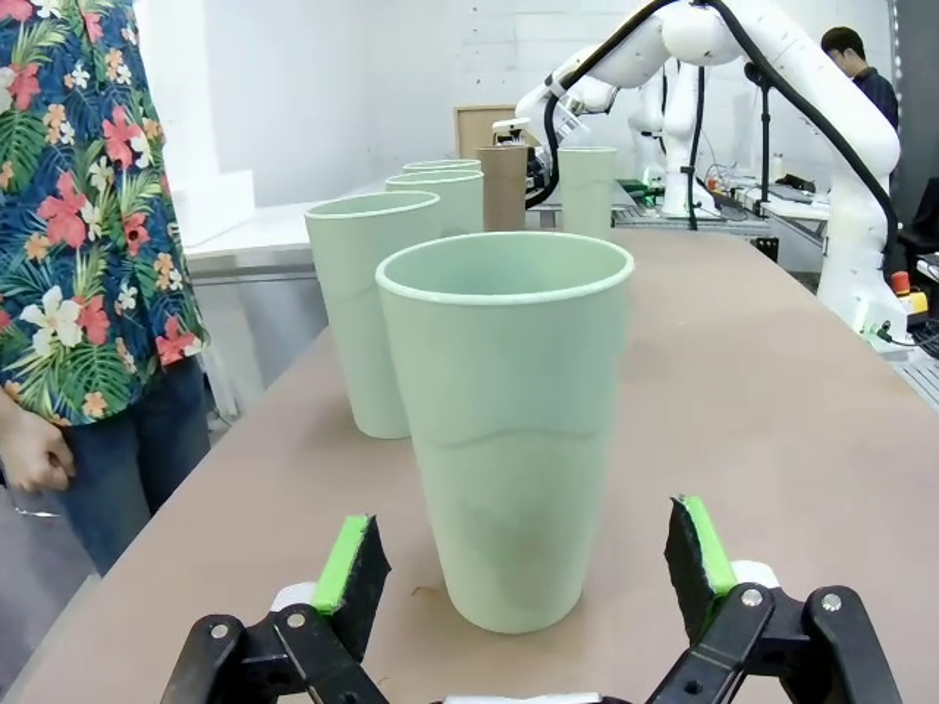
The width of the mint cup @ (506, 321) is 0.073 metres.
